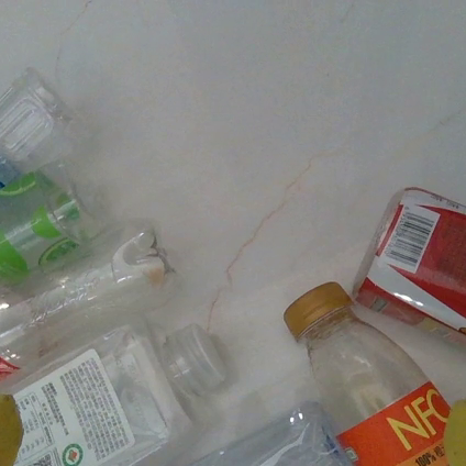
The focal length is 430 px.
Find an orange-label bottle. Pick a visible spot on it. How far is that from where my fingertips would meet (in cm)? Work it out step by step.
Where the fingertips would meet: pixel (232, 418), depth ~ 9.4 cm
Orange-label bottle: pixel (394, 440), depth ~ 20.4 cm
Ahead = object depth - fingertip depth = 20.4 - 9.4 = 11.0 cm
Right of the fingertips ~ 7.8 cm
Down from the fingertips ~ 5.0 cm
Straight-line distance = sqrt(ahead**2 + right**2 + down**2) = sqrt(11.0**2 + 7.8**2 + 5.0**2) = 14.4 cm
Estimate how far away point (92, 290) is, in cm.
26.9
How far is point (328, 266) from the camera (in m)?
0.29
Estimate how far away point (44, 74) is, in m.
0.39
